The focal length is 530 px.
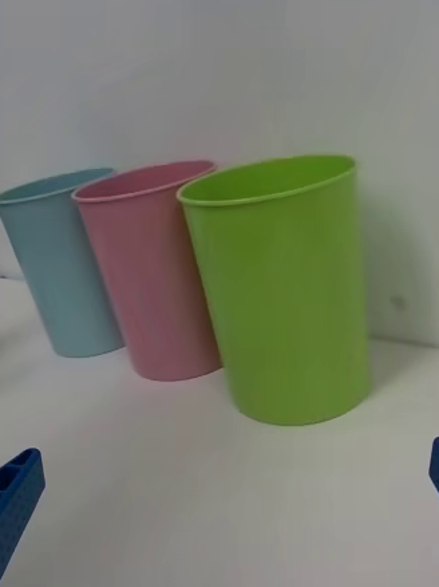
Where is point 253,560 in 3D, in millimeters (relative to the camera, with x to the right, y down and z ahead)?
(25, 192, 371)

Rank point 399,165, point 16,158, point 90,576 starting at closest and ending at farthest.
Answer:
1. point 90,576
2. point 399,165
3. point 16,158

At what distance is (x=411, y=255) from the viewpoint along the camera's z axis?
553 millimetres

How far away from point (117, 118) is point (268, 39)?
0.859 ft

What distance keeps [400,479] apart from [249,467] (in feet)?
0.423

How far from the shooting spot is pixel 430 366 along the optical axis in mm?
548

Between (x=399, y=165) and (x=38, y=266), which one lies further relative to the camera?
(x=38, y=266)

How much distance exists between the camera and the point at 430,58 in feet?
1.515

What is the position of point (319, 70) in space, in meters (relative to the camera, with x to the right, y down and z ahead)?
(0.100, -0.223, 0.529)

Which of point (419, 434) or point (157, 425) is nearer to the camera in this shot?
point (419, 434)

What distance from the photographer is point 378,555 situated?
1.156 ft

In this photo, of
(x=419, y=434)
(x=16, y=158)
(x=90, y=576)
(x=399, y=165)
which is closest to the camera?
(x=90, y=576)

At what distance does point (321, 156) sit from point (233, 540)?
1.196 feet

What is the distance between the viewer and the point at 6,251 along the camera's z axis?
3.558ft

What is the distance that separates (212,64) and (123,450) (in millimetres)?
431

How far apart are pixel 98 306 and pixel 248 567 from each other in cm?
41.3

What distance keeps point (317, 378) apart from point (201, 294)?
0.557 ft

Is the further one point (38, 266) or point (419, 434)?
point (38, 266)

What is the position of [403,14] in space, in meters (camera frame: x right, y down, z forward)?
(0.162, -0.245, 0.461)

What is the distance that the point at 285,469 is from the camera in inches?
17.64

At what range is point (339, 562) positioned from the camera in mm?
355

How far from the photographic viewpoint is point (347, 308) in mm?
465

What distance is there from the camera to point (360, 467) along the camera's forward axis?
43.3 cm
